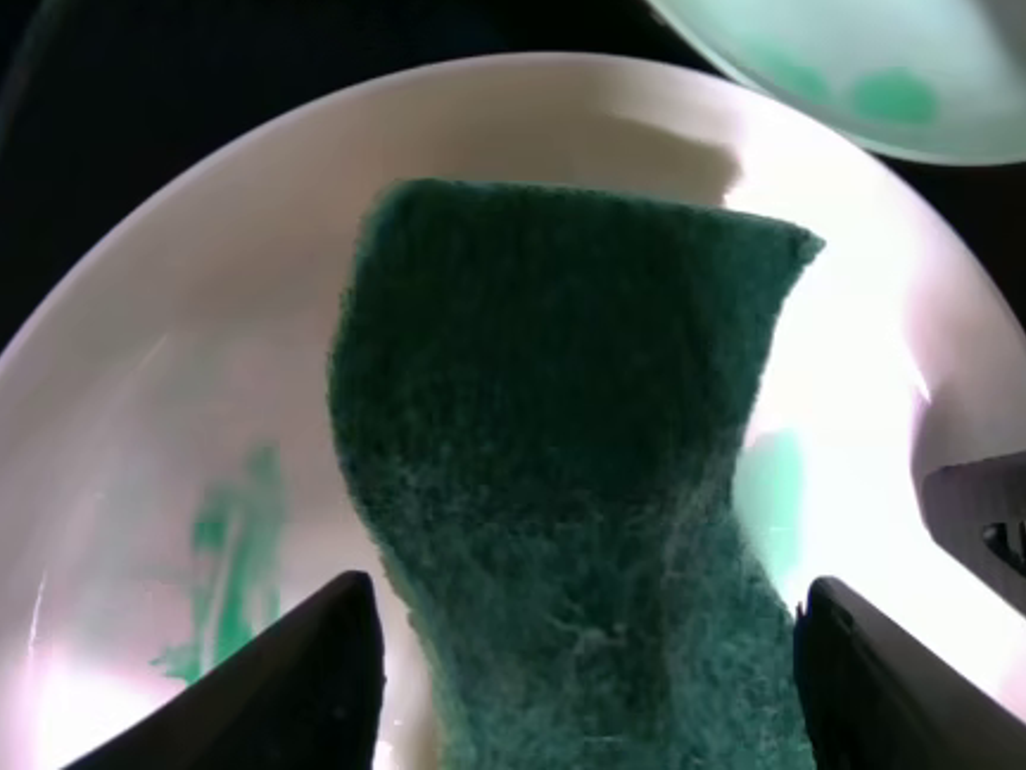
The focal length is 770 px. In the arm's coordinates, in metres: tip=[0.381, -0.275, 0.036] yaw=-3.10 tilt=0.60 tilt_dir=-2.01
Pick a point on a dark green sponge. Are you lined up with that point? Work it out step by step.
Dark green sponge: at (561, 462)
Where the gripper would land if lowered vertically: (577, 611)
Gap right in the image ≈ -0.002 m
Gap up in the image ≈ 0.018 m
Image right, in the arm's axes = (cos(yaw), sin(yaw)) = (cos(-3.10), sin(-3.10)) = (-0.999, -0.042)
Image up, in the arm's axes = (-sin(yaw), cos(yaw)) = (0.042, -0.999)
Move = gap right · image right + gap up · image up = -0.002 · (-0.999, -0.042) + 0.018 · (0.042, -0.999) = (0.003, -0.018) m
Target = tip + move = (0.381, -0.275) + (0.003, -0.018) = (0.384, -0.293) m
Distance to move = √(0.003² + (-0.018)²) = 0.018 m
Lined up (within 0.02 m)? 0.018 < 0.02, so yes
